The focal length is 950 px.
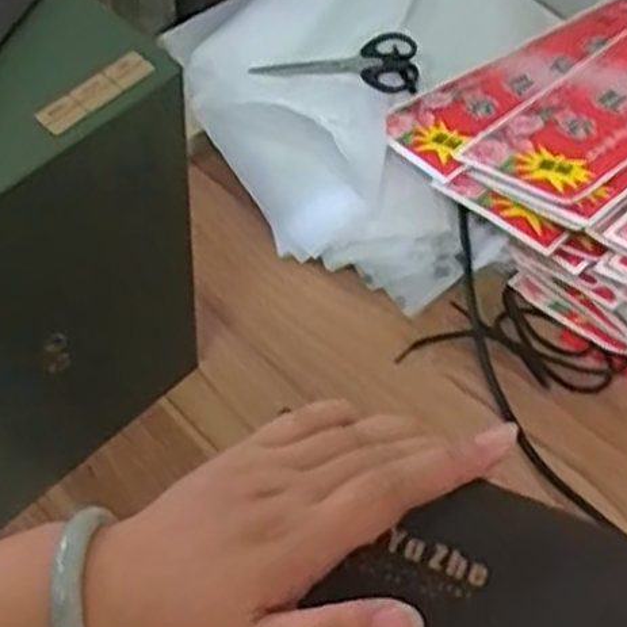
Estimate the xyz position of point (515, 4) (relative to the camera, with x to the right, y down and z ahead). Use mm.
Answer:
(193, -299, 991)

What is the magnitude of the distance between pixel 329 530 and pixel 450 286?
54.6 cm

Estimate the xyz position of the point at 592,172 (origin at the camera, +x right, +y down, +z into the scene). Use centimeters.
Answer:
(22.0, -11.0, 80.4)

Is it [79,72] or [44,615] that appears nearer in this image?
[44,615]

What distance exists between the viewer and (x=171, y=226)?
0.631 m

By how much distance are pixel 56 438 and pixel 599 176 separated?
0.474 m

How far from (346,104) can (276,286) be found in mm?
184

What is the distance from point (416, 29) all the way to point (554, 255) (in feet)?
1.008

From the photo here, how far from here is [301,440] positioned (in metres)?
0.366

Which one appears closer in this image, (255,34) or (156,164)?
(156,164)

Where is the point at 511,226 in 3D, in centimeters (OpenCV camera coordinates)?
(16.2, -7.0, 82.7)

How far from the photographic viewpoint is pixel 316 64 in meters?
0.950

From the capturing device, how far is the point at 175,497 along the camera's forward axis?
355 millimetres

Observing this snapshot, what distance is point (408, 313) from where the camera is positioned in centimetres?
84.5

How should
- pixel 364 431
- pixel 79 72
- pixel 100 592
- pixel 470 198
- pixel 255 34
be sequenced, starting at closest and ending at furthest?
pixel 100 592 → pixel 364 431 → pixel 79 72 → pixel 470 198 → pixel 255 34

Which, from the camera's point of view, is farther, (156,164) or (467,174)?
(467,174)

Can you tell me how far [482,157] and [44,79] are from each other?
0.434 meters

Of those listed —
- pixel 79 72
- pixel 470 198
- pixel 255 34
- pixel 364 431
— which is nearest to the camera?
pixel 364 431

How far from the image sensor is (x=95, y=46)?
53.5 cm

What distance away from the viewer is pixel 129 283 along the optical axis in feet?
2.051

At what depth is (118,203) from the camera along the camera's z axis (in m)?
0.569

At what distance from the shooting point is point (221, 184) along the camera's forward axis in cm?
94.0

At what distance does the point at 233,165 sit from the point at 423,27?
0.806 ft
